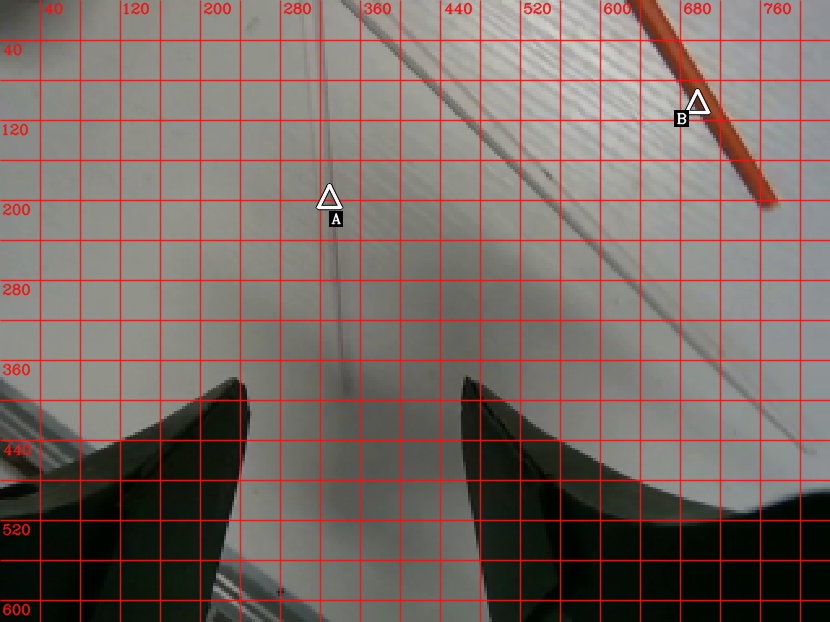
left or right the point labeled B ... Right.
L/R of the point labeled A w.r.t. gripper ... Left.
